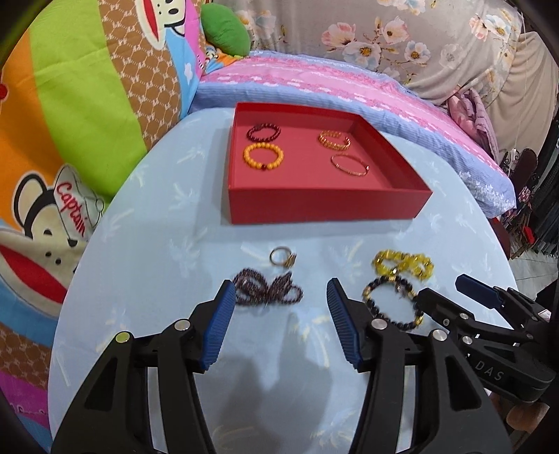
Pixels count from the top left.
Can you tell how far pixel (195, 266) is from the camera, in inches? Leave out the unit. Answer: 7.1
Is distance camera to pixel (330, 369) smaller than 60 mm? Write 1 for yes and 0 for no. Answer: 0
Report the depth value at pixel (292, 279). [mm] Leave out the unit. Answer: 187
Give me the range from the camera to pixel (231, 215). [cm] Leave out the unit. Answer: 20.2
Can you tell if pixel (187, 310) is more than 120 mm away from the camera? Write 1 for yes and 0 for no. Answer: 1
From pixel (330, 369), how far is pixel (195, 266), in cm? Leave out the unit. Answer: 14.5
